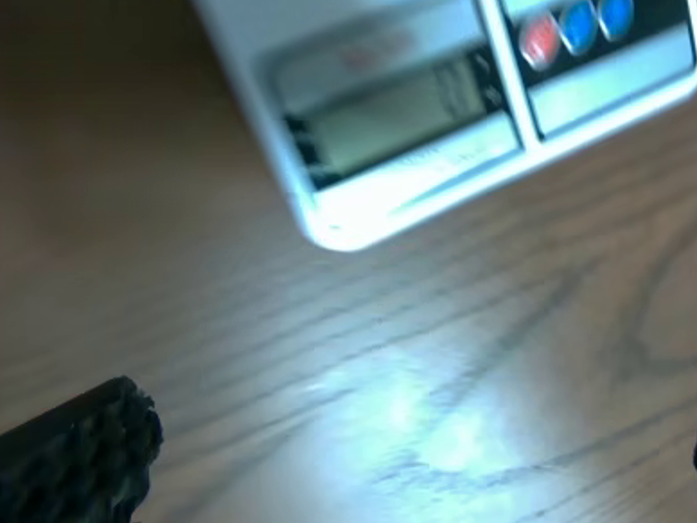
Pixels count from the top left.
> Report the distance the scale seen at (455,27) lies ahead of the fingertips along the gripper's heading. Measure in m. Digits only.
0.111
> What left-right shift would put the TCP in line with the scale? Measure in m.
right 0.007
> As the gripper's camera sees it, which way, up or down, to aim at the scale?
up
